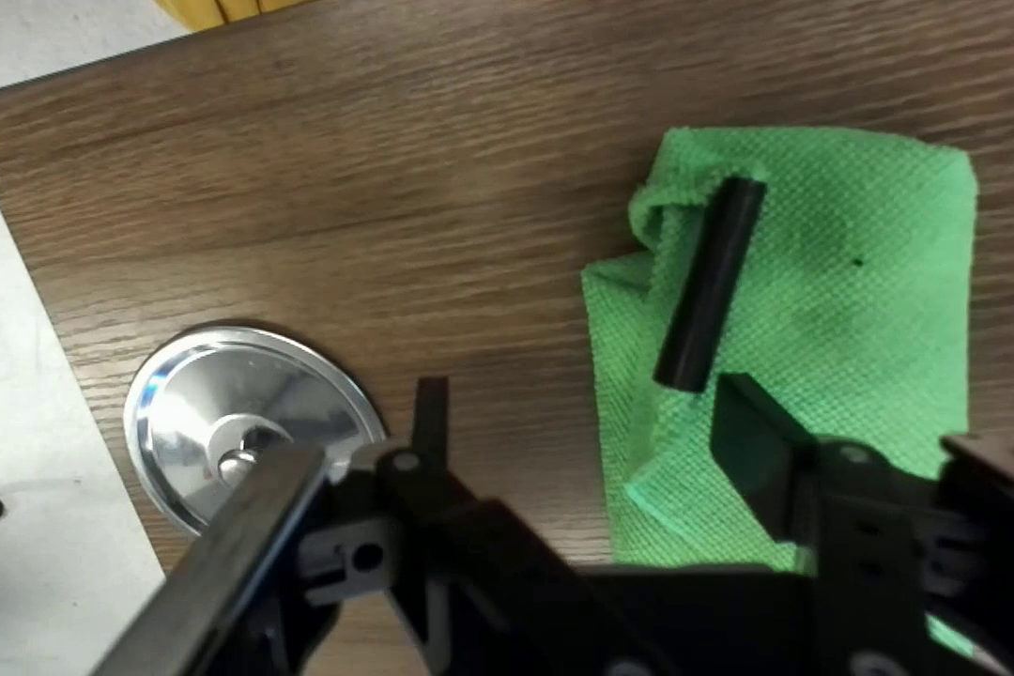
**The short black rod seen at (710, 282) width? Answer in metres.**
Close to 0.012 metres.

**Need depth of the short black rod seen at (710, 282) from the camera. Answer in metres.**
Around 0.170 metres.

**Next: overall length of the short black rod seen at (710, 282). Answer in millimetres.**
I make the short black rod seen at (710, 282) about 54 millimetres.

